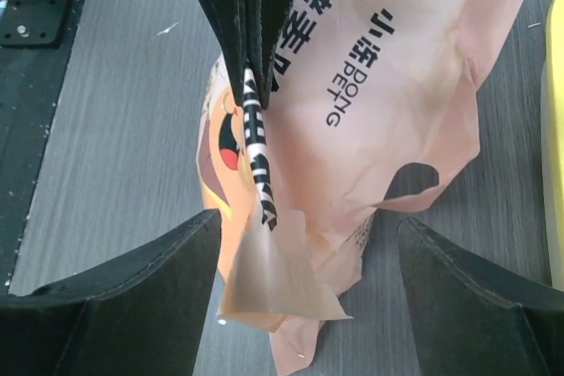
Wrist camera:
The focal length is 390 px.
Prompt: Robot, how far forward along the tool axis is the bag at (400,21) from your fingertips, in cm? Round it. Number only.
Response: 10

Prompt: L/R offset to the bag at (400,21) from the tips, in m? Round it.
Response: right 0.04

